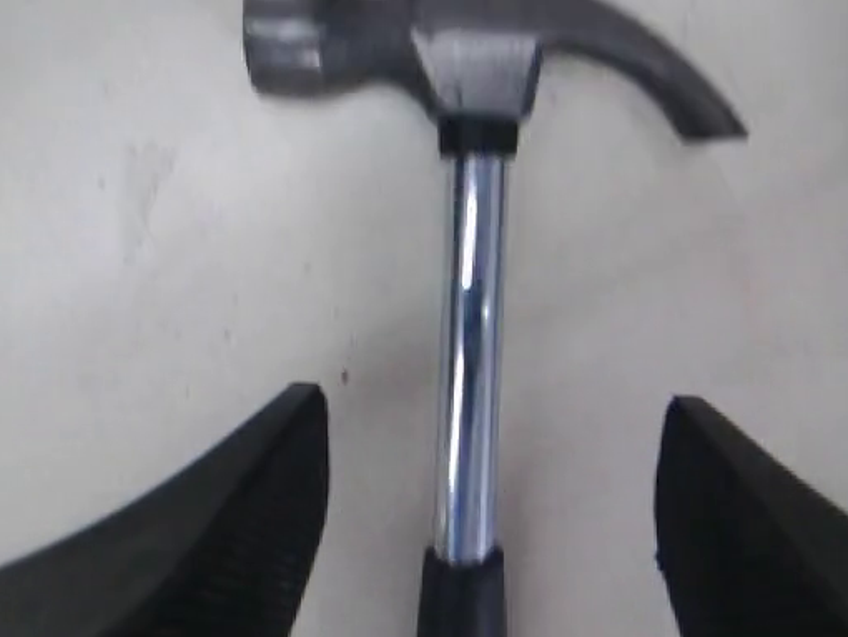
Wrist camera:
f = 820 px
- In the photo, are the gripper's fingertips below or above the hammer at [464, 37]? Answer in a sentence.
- The gripper's fingertips appear below the hammer at [464, 37] in the photo.
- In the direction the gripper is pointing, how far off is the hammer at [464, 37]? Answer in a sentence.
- Looking down the gripper's axis, the fingertips are behind the hammer at [464, 37] by 5.8cm.
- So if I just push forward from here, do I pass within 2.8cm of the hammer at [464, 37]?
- No
